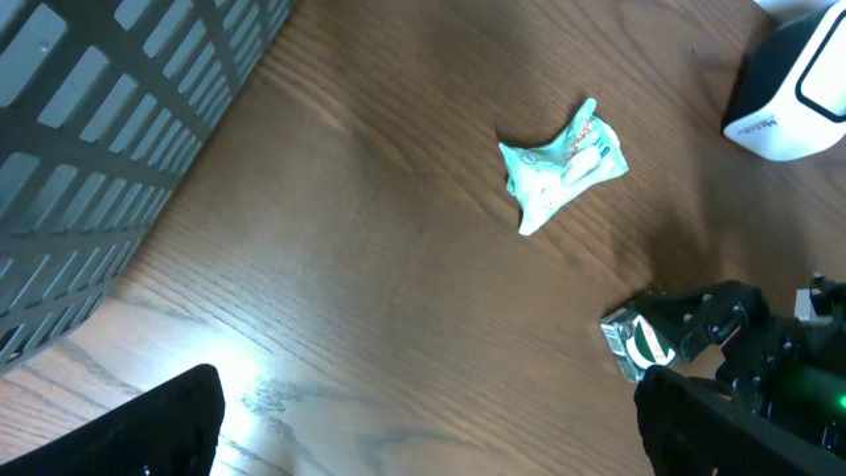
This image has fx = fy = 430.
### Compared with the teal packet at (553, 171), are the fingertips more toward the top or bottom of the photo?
bottom

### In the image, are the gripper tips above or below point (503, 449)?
above

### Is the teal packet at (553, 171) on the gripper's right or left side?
right

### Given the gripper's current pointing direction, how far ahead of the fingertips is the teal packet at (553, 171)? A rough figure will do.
27 cm

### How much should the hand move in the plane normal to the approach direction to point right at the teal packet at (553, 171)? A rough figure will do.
right by 10 cm, down by 3 cm

